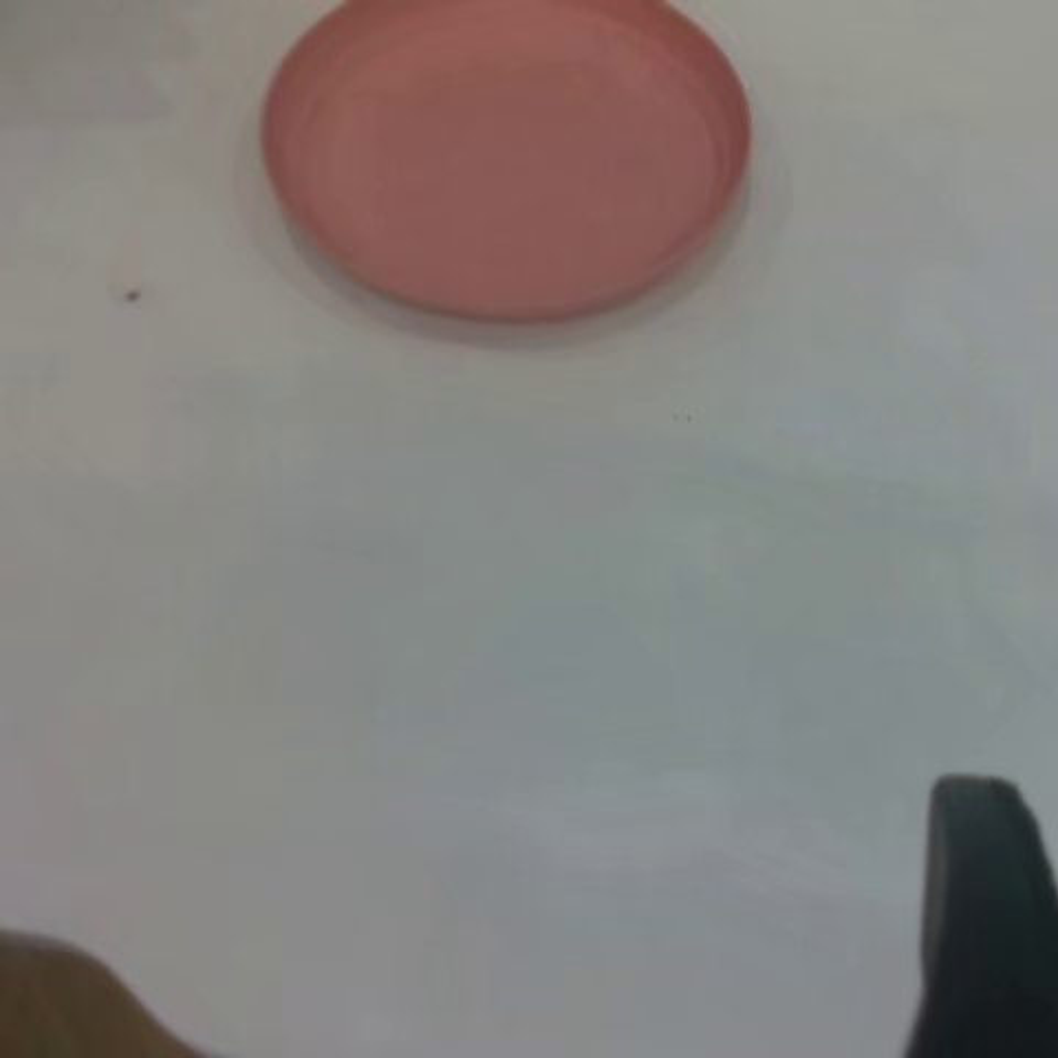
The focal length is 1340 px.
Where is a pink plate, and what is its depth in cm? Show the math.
Location: (497, 159)
Edges: (267, 159), (746, 159)
Size in the image = 746 − 267 = 479 px
True size ≈ 20.0 cm
Depth = focal length × true size / size in the image = 1340 × 20.0 / 479 = 55.9 cm
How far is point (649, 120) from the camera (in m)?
0.60
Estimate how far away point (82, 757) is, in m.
0.44
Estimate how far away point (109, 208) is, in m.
0.56
